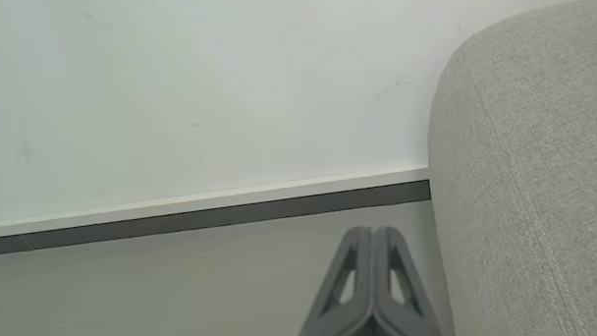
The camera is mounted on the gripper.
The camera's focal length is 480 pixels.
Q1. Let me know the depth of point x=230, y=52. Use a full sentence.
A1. The depth of point x=230, y=52 is 68.5 cm.

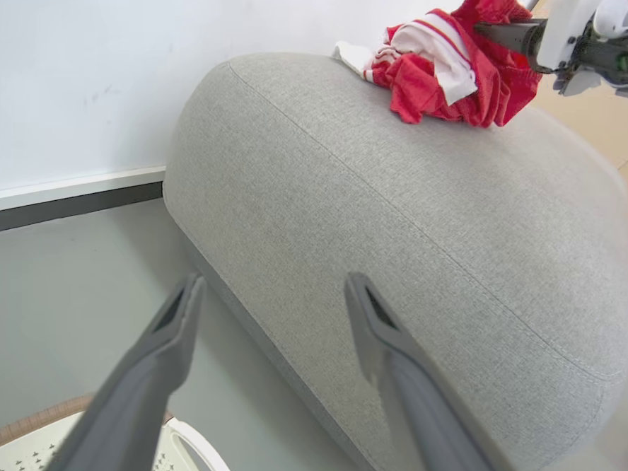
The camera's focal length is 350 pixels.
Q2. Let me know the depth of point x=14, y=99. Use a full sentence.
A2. The depth of point x=14, y=99 is 38.0 cm.

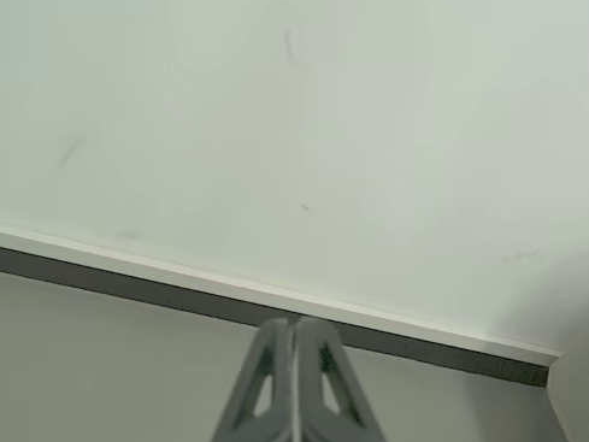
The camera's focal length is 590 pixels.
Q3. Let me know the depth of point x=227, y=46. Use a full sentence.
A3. The depth of point x=227, y=46 is 63.5 cm.

